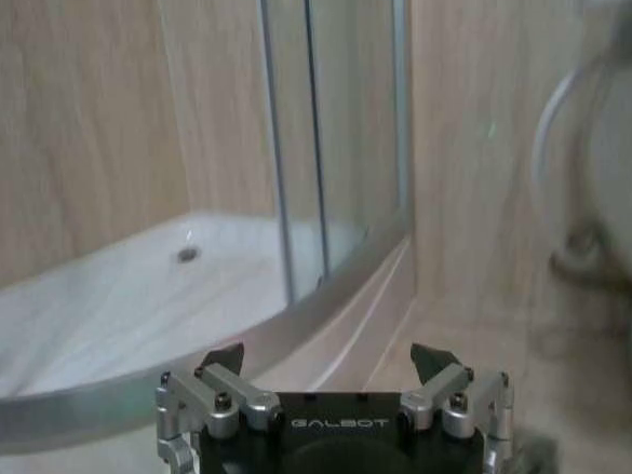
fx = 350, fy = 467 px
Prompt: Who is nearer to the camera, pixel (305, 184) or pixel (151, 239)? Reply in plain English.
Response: The nearer one is pixel (305, 184).

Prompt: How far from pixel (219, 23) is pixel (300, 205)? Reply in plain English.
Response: approx 75.3cm

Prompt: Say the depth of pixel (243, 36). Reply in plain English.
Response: The camera is 108.3cm from pixel (243, 36).

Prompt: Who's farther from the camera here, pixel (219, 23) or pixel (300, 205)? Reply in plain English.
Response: Pixel (219, 23), it's more distant.

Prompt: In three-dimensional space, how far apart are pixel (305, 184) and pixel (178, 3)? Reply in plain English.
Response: approx 90.3cm

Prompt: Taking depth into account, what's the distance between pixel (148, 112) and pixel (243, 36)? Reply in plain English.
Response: I'd say 41.6cm.

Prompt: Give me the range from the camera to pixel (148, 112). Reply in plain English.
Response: 122.6cm.

